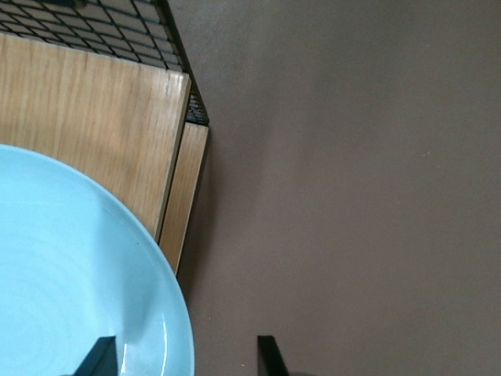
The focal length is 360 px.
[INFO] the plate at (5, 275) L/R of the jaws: left
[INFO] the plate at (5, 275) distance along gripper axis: 0.5 cm
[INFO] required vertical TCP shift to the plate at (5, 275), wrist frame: up by 3.4 cm
